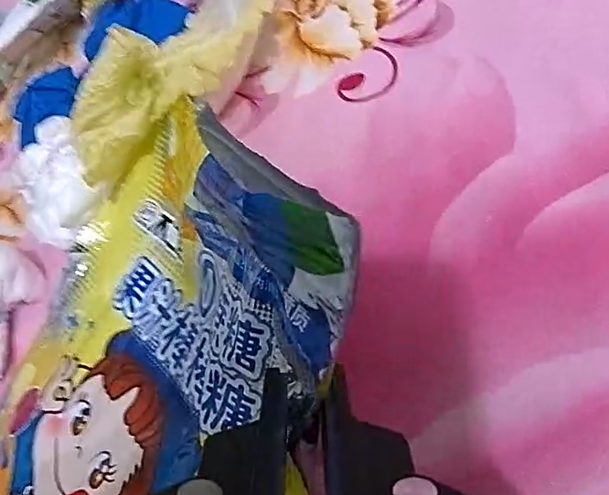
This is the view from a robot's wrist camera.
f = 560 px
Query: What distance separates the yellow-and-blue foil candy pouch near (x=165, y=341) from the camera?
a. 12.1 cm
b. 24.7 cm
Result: a.
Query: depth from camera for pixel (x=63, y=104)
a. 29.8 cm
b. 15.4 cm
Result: a.
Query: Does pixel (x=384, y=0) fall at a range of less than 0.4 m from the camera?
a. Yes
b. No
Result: a.
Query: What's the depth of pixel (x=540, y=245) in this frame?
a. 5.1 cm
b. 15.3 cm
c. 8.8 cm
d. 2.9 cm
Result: b.
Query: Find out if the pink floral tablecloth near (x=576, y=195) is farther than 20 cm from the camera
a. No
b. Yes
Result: a.
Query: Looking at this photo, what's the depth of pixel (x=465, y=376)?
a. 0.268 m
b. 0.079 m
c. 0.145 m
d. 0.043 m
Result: c.
